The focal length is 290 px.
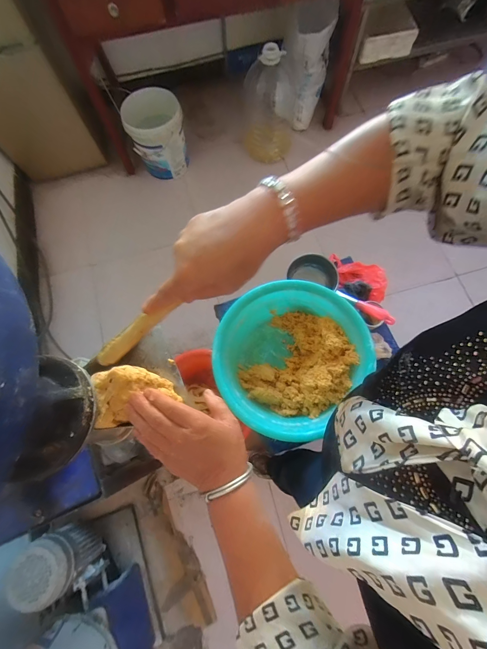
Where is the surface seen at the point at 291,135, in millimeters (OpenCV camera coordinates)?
(335, -1322, 2021)

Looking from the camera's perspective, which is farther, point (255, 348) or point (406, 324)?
point (406, 324)

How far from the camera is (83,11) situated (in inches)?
46.87

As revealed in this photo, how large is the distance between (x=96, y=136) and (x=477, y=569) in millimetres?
2407

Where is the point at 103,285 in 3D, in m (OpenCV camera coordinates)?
(-0.822, -0.230, 1.697)

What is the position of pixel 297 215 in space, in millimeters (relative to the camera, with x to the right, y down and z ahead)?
(46, -93, 247)

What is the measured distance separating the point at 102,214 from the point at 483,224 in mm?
2129

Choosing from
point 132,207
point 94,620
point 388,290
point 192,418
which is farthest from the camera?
point 132,207

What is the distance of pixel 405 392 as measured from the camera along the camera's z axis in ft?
0.764

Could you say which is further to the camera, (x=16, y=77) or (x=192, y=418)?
(x=16, y=77)

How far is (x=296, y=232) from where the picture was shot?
0.256 m

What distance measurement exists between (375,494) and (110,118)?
220.1cm

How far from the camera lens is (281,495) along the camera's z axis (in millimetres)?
1230

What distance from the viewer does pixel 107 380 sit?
0.375 meters

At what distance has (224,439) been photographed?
0.337 meters

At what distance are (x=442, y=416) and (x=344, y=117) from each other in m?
2.640

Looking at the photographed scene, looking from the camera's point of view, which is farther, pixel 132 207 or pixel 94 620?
pixel 132 207

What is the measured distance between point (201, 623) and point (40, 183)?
2.670m

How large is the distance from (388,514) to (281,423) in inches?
24.94

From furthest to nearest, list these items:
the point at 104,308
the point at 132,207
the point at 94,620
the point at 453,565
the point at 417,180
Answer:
the point at 132,207
the point at 104,308
the point at 94,620
the point at 417,180
the point at 453,565

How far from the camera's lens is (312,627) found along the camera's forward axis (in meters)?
0.262

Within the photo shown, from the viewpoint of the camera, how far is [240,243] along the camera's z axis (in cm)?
24.8

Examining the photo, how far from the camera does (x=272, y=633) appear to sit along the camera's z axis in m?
0.261
